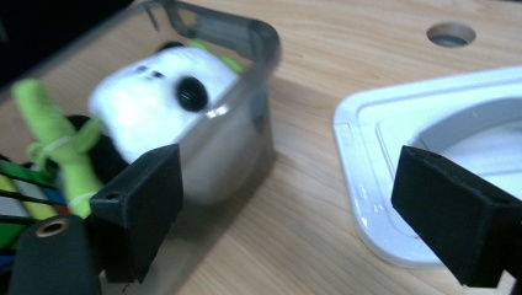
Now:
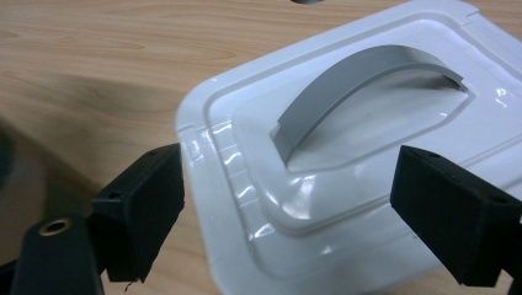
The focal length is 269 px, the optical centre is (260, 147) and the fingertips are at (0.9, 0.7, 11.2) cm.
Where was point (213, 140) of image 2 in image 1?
[362, 137]
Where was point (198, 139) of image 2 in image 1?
[351, 134]
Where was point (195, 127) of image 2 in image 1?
[349, 125]
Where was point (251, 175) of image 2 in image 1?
[389, 166]
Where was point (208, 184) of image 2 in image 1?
[357, 166]
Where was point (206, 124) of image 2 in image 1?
[357, 125]
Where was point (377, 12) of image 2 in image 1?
[514, 66]
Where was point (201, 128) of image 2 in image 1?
[354, 127]
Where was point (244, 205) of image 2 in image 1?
[382, 186]
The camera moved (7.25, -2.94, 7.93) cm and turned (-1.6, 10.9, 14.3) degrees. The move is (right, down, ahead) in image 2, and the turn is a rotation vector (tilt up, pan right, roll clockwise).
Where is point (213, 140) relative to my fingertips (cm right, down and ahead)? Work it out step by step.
Match in image 1: (362, 137)
Lens distortion: small
Without the rotation = (362, 137) rotated by (1.6, -10.9, -14.3) degrees = (301, 113)
Disparity in x = 301 − 213 = 88 px
Pixels from centre = 301 − 260 = 41 px
Depth = (focal length × move right − pixels from centre × move ahead) / disparity = (269 × 7.25 − 41 × 7.93) / 88 = (1950.25 − 325.13) / 88 = 1625.12 / 88 = 18.5 cm
Right of the camera = (x − centre x) × depth / focal length = (213 − 260) × 18.5 / 269 = -3.2 cm
Down from the camera = (y − centre y) × depth / focal length = (140 − 147) × 18.5 / 269 = -0.5 cm
From the fingertips = (right, down, depth) − fingertips = (-3.2, -0.5, 18.5) − (0.9, 0.7, 11.2) = (-4.1, -1.2, 7.3) cm
Between the fingers? no
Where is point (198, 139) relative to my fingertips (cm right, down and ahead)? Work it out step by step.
Match in image 1: (351, 134)
Lens distortion: small
Without the rotation = (351, 134) rotated by (1.6, -10.9, -14.3) degrees = (291, 112)
Disparity in x = 291 − 198 = 93 px
Pixels from centre = 291 − 260 = 31 px
Depth = (focal length × move right − pixels from centre × move ahead) / disparity = (269 × 7.25 − 31 × 7.93) / 93 = (1950.25 − 245.83) / 93 = 1704.42 / 93 = 18.3 cm
Right of the camera = (x − centre x) × depth / focal length = (198 − 260) × 18.3 / 269 = -4.2 cm
Down from the camera = (y − centre y) × depth / focal length = (139 − 147) × 18.3 / 269 = -0.5 cm
From the fingertips = (right, down, depth) − fingertips = (-4.2, -0.5, 18.3) − (0.9, 0.7, 11.2) = (-5.1, -1.2, 7.1) cm
Between the fingers? no
